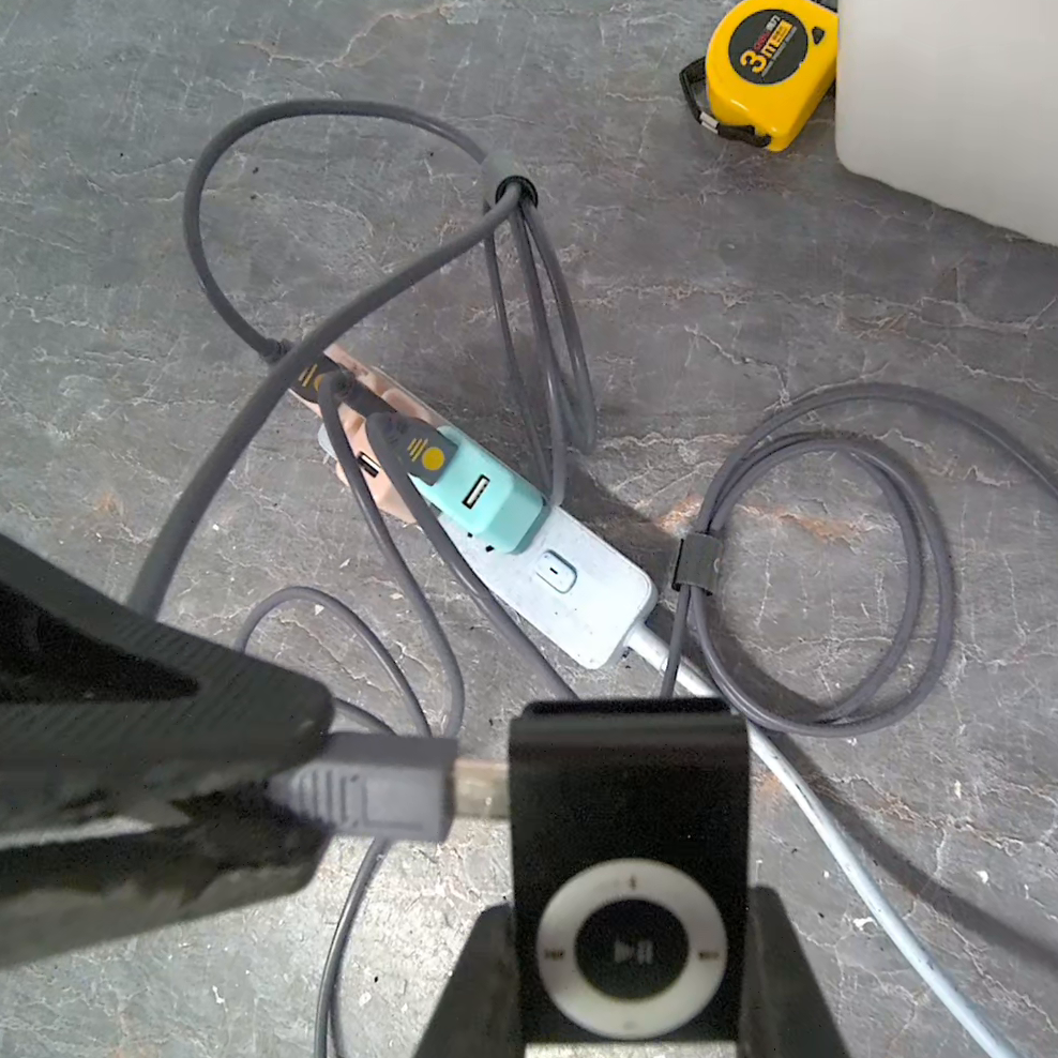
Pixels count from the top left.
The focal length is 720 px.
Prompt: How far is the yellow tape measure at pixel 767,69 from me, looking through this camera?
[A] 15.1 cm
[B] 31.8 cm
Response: [B] 31.8 cm

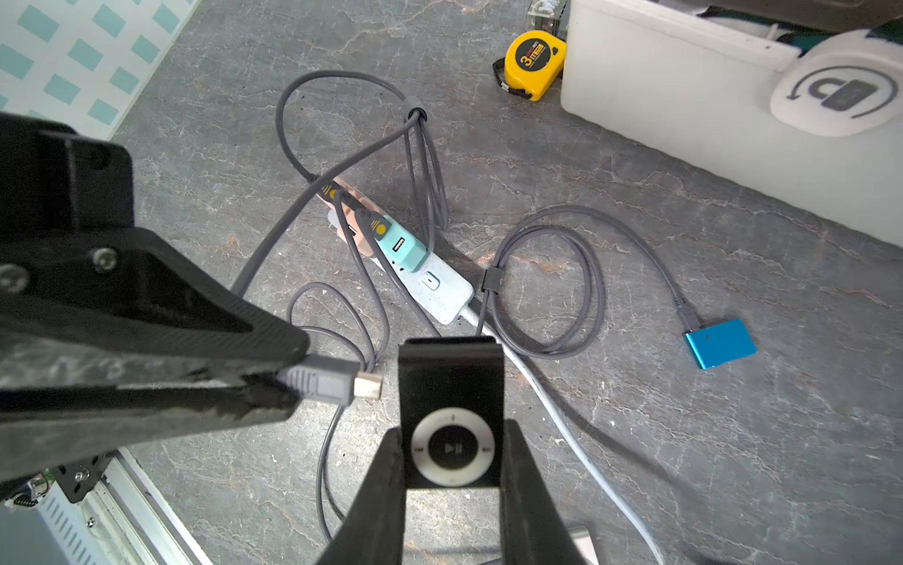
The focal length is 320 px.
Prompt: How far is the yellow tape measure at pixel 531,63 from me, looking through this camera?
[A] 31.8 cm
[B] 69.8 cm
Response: [A] 31.8 cm

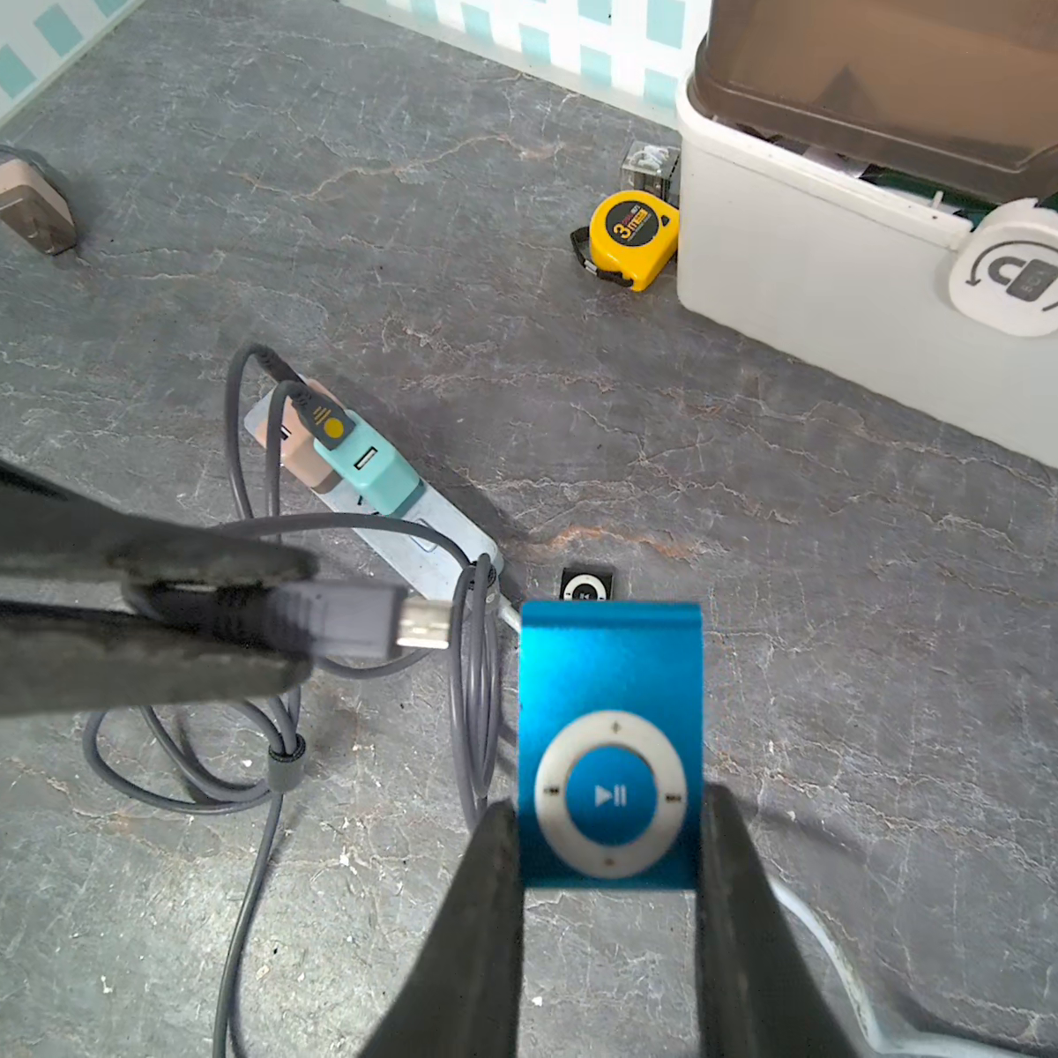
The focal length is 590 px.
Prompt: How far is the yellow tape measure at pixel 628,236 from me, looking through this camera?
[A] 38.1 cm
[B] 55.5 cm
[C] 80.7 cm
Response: [A] 38.1 cm

